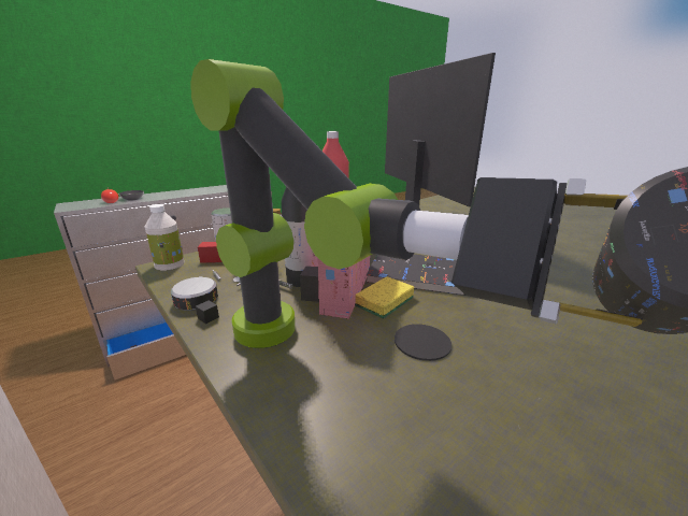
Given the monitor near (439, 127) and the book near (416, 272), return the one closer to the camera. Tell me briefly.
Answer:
The book is nearer.
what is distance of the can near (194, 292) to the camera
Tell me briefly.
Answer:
The camera is 647 mm from the can near (194, 292).
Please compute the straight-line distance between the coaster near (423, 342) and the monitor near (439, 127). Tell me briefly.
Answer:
It comes to 636 mm.
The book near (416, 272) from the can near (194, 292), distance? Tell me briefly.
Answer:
Close to 475 mm.
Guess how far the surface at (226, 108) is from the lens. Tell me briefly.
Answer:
Roughly 405 mm.
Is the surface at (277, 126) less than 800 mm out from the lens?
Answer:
yes
